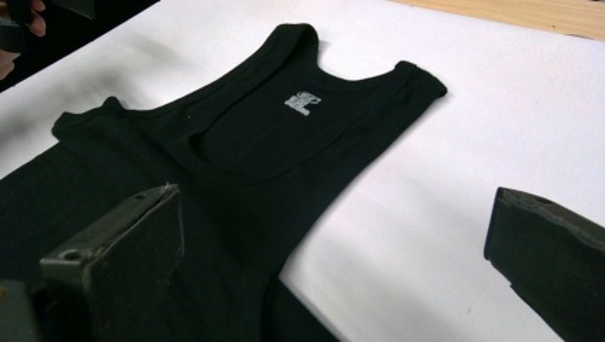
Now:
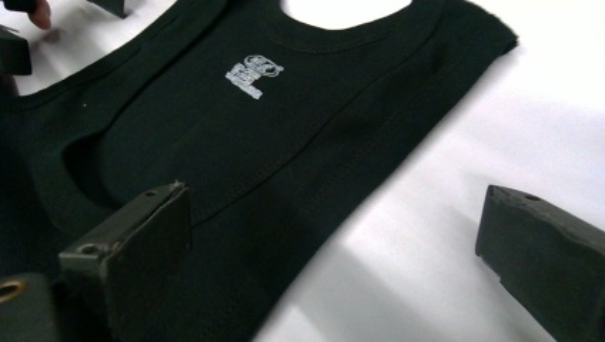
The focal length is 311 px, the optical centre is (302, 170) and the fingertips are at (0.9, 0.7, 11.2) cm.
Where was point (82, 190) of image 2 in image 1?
[204, 160]
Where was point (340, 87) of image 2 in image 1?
[355, 110]
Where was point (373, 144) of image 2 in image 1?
[374, 137]
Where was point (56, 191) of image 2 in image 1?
[184, 161]
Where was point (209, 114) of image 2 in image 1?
[276, 123]
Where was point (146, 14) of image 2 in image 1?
[222, 65]
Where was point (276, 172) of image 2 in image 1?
[322, 151]
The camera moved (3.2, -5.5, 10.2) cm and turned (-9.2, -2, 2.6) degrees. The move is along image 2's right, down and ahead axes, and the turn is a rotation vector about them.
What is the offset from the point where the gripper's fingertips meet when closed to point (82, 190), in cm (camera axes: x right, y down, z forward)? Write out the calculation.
Match in image 1: (204, 160)
Lens distortion: small
Without the rotation = (204, 160) rotated by (9.2, 2, -2.6) degrees = (213, 114)
Disparity in x = 213 - 82 = 131 px
Pixels from centre = 213 - 302 = -89 px
Depth = (focal length * move right - pixels from centre * move ahead) / disparity = (311 * 3.2 - (-89) * 10.2) / 131 = (995.2 - (-907.8)) / 131 = 1903 / 131 = 14.5 cm
Right of the camera = (x - centre x) * depth / focal length = (82 - 302) * 14.5 / 311 = -10.3 cm
Down from the camera = (y - centre y) * depth / focal length = (190 - 170) * 14.5 / 311 = 0.9 cm
Offset = (right, down, depth) - fingertips = (-10.3, 0.9, 14.5) - (0.9, 0.7, 11.2) = (-11.2, 0.2, 3.3) cm
Would the fingertips close on that exact spot? no
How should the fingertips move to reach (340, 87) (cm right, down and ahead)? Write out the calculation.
Match in image 1: (355, 110)
Lens distortion: small, but the parallax is too slight for a reliable depth
Estimated depth ≈ 14.1 cm
Right of the camera = (x - centre x) * depth / focal length = (340 - 302) * 14.1 / 311 = 1.7 cm
Down from the camera = (y - centre y) * depth / focal length = (87 - 170) * 14.1 / 311 = -3.8 cm
Offset = (right, down, depth) - fingertips = (1.7, -3.8, 14.1) - (0.9, 0.7, 11.2) = (0.8, -4.5, 2.9) cm
Would the fingertips close on that exact spot? no
